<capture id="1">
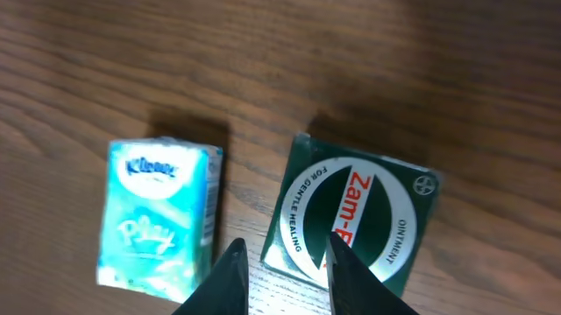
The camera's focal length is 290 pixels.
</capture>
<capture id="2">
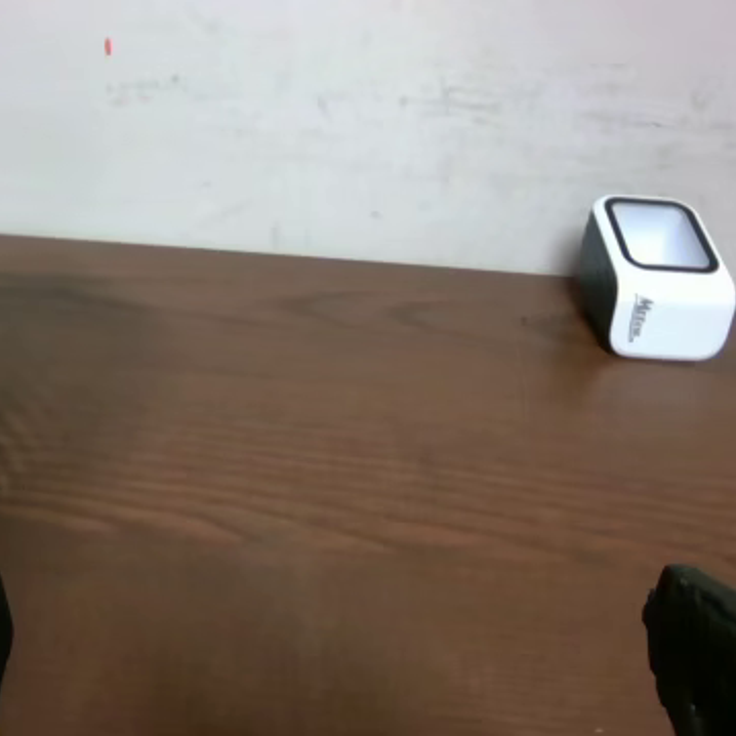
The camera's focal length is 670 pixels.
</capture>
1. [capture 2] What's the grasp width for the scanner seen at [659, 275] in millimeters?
120
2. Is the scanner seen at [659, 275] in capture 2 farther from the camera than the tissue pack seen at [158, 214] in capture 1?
yes
